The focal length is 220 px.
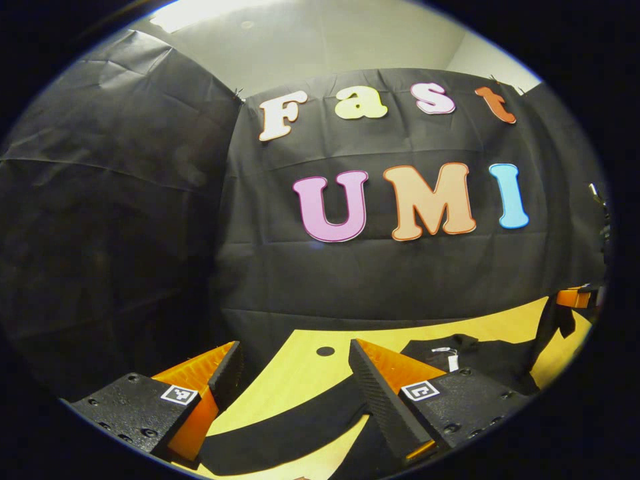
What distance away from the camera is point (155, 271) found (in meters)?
0.464

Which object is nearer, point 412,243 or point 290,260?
point 412,243

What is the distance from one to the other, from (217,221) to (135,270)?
0.509 m

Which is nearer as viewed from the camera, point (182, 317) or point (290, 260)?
point (182, 317)

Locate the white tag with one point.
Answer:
(453, 363)

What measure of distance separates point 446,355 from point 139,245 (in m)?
0.831

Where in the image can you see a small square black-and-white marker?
[179, 394]

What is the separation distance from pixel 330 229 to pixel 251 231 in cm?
35.7

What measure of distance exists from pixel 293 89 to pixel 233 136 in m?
0.436

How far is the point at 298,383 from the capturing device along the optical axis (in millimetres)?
353

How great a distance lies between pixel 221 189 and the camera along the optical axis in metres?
0.875

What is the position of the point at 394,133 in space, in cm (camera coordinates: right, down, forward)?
(30.9, -47.8, 70.4)

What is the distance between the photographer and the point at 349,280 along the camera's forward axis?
0.762 meters

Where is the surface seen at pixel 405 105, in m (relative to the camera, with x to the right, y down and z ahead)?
(0.387, -0.647, 0.675)

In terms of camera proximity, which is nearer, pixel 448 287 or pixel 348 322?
pixel 448 287

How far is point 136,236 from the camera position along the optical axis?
38.8 centimetres

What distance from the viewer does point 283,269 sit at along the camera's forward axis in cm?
83.6

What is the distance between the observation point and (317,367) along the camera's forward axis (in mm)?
419

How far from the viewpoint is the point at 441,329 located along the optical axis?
0.547m
